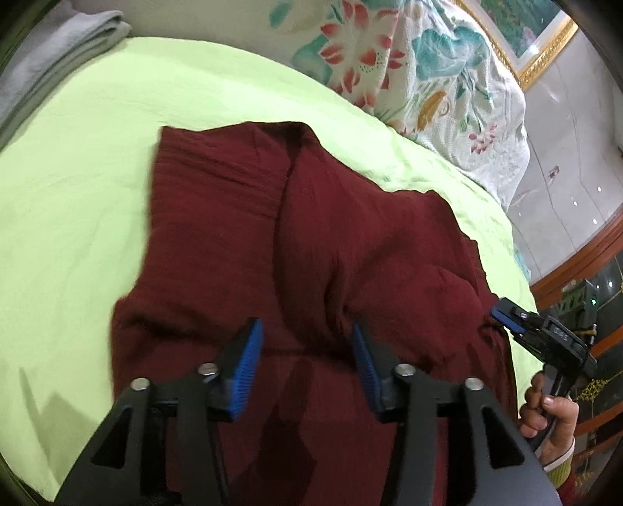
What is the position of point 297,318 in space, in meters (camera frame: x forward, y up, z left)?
(0.145, -0.035, 0.005)

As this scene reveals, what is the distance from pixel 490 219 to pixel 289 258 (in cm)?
70.2

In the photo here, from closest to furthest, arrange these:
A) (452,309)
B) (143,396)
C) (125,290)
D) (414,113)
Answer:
(143,396)
(125,290)
(452,309)
(414,113)

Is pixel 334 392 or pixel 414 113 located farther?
pixel 414 113

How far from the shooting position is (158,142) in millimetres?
166

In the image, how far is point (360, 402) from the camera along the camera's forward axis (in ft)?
0.473

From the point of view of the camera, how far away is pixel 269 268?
16.0 centimetres

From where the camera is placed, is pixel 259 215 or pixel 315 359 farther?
pixel 259 215

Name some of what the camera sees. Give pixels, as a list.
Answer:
- floral quilt (409, 58)
- light green bed sheet (78, 217)
- dark red knit garment (311, 241)

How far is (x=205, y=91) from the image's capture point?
0.702 feet

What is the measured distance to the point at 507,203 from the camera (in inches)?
28.32

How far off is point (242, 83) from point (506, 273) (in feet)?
2.366

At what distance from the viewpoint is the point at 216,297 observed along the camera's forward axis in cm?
13.2

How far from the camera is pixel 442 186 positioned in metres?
0.425

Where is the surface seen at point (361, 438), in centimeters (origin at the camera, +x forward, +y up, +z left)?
(12.9, -12.1, -3.7)

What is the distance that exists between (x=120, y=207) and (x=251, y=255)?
0.103 m

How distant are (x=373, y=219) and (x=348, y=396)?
0.139 meters

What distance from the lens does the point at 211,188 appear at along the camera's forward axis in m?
0.164
